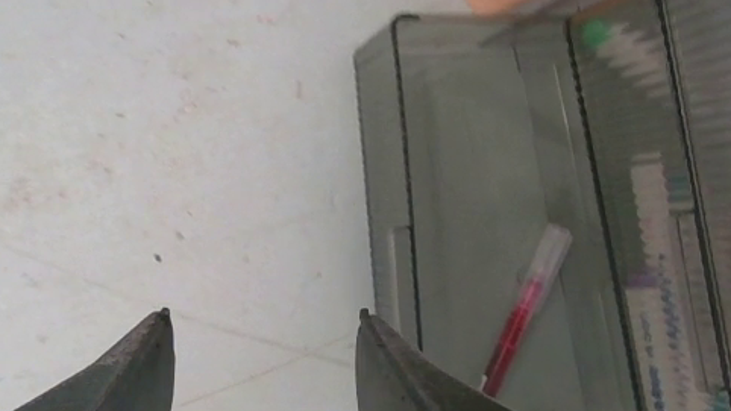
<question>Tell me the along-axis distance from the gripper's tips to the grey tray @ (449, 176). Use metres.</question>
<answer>0.154 m</answer>
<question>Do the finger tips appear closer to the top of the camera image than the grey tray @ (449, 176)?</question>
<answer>no</answer>
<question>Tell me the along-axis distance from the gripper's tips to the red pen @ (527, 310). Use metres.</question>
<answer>0.101 m</answer>
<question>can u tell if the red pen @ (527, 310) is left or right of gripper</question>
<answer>right</answer>
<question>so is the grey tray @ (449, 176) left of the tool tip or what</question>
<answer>no</answer>
